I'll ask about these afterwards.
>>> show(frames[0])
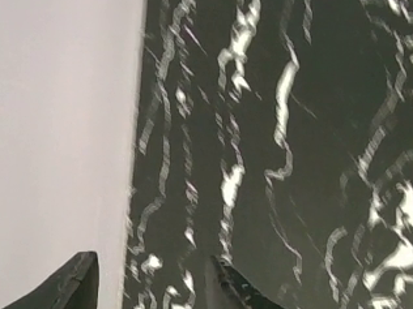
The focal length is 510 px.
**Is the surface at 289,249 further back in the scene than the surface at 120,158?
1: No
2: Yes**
1: No

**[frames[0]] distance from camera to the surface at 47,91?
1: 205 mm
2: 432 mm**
2: 432 mm

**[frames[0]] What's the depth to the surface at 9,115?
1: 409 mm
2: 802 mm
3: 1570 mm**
1: 409 mm

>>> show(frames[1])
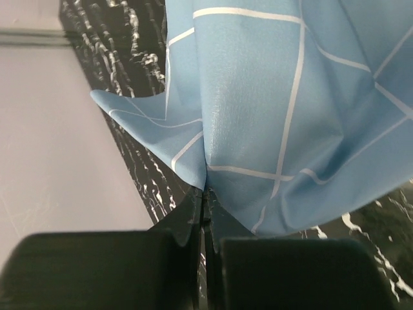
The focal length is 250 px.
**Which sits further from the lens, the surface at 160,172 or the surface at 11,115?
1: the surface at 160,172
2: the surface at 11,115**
2: the surface at 11,115

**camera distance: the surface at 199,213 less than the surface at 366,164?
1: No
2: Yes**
2: Yes

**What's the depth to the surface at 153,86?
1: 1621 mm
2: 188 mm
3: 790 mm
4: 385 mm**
4: 385 mm

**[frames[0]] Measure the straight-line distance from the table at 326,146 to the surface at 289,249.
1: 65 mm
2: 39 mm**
1: 65 mm

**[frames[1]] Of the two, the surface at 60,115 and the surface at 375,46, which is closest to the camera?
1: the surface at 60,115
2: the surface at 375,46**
2: the surface at 375,46

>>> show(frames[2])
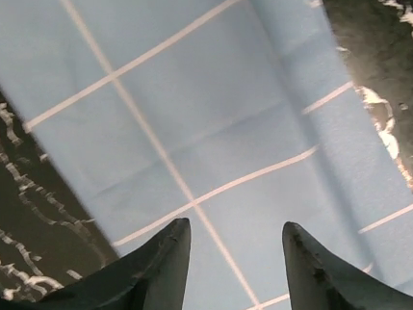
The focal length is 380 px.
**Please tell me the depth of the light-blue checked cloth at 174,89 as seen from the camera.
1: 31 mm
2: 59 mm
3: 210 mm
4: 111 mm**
3: 210 mm

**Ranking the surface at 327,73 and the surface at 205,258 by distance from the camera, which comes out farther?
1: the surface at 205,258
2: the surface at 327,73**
1: the surface at 205,258

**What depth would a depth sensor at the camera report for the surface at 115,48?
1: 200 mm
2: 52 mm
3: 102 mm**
1: 200 mm

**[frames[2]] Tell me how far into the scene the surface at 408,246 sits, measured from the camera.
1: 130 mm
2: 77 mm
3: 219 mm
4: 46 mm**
3: 219 mm

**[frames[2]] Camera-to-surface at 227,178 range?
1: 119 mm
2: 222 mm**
2: 222 mm

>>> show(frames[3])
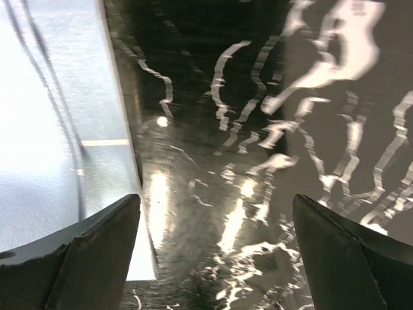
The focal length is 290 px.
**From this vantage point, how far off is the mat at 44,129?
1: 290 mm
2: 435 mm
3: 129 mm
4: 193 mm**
3: 129 mm

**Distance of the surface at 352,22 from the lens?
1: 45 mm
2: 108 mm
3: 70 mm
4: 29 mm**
2: 108 mm

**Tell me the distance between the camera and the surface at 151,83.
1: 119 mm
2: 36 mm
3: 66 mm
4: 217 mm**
1: 119 mm

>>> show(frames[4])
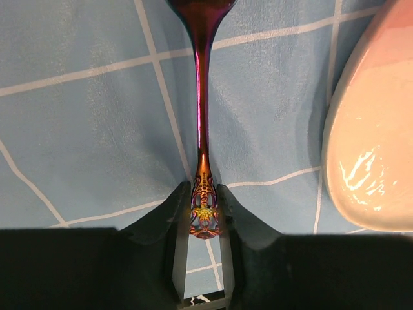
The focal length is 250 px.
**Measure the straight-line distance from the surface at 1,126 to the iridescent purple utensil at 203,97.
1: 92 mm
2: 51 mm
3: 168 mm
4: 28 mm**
1: 92 mm

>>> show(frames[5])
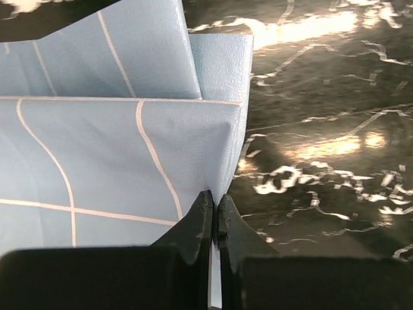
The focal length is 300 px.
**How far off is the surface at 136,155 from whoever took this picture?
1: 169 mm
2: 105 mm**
1: 169 mm

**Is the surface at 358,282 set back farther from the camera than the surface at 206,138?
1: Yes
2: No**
2: No

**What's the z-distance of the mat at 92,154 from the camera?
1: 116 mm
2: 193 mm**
2: 193 mm

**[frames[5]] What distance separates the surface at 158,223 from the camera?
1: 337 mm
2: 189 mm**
2: 189 mm

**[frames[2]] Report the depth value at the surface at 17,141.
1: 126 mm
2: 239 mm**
2: 239 mm

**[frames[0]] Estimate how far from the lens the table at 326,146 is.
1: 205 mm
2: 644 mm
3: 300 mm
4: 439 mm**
3: 300 mm

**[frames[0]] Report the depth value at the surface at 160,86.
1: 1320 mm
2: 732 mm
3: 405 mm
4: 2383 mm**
3: 405 mm

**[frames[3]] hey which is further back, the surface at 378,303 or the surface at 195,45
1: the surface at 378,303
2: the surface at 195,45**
2: the surface at 195,45

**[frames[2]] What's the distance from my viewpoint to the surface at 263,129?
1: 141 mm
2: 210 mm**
2: 210 mm

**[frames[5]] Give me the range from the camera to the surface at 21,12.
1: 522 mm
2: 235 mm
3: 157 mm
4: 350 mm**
2: 235 mm

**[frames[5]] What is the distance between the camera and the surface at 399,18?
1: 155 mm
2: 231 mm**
2: 231 mm

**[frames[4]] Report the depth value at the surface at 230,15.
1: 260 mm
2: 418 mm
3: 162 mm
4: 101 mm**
4: 101 mm

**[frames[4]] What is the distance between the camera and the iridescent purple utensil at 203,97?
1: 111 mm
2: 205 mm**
1: 111 mm

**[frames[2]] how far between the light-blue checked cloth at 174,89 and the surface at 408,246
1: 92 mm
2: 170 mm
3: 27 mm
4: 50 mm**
2: 170 mm

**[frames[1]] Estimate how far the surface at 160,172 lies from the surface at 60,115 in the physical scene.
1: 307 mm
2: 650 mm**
1: 307 mm

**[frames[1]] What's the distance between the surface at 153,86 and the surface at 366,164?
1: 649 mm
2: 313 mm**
2: 313 mm

